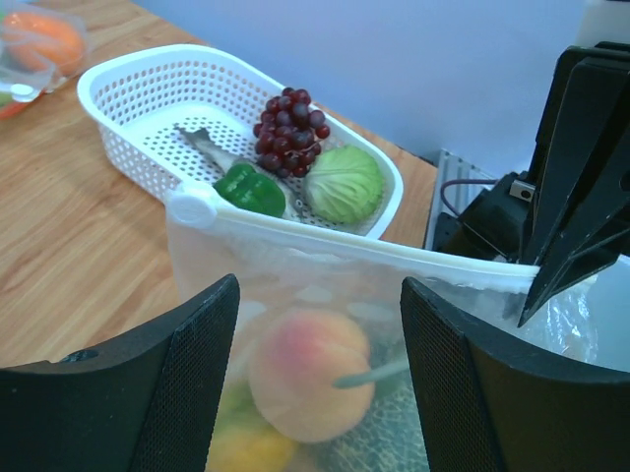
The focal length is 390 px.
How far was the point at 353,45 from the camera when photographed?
2.226ft

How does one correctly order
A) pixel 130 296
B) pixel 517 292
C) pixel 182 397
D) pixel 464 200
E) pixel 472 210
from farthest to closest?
1. pixel 464 200
2. pixel 472 210
3. pixel 130 296
4. pixel 517 292
5. pixel 182 397

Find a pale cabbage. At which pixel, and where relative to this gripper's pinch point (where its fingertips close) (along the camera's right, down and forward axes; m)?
(343,185), offset (0.026, -0.082, 0.297)

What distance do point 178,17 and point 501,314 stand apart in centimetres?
80.4

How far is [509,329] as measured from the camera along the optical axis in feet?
0.621

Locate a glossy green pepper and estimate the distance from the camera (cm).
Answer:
(251,189), 36.4 cm

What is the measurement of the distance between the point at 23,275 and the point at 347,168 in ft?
1.100

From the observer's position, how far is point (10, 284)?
1.062 ft

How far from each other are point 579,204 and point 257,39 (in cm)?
69.3

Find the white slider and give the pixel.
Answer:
(192, 205)

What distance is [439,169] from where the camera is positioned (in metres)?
0.715

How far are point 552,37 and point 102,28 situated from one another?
716 millimetres

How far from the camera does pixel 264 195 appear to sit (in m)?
0.373

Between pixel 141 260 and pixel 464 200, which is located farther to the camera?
pixel 464 200

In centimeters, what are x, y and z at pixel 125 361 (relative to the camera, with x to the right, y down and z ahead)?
(-3.7, 2.3, 7.3)

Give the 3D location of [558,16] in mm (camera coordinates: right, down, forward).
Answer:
(357, -336, 572)

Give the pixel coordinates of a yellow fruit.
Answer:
(251, 447)

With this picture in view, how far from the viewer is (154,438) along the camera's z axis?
0.082m

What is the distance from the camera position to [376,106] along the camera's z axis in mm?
740

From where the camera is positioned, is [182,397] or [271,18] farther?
[271,18]

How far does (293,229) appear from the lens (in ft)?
0.513
